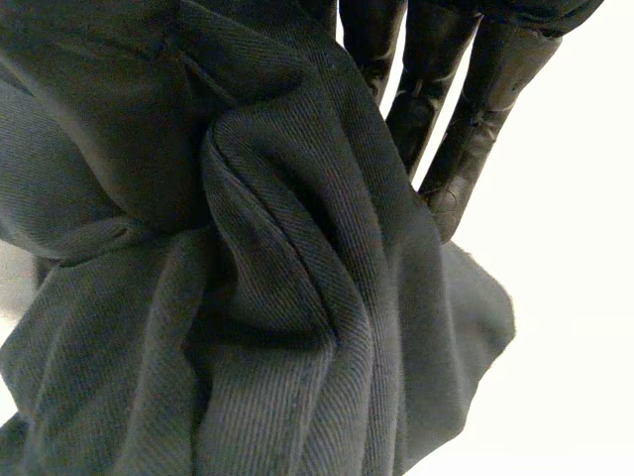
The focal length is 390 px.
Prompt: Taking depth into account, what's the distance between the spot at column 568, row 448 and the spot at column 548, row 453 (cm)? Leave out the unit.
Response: 5.1

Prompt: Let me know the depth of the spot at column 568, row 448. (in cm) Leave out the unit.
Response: 47.6

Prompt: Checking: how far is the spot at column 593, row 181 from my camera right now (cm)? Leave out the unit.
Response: 48.1

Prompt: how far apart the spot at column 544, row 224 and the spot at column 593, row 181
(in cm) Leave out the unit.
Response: 7.5

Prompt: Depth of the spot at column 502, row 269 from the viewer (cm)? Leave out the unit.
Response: 52.9

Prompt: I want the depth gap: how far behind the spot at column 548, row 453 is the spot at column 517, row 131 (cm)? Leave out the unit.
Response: 8.3

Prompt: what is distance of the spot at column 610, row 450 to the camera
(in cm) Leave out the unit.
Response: 45.5

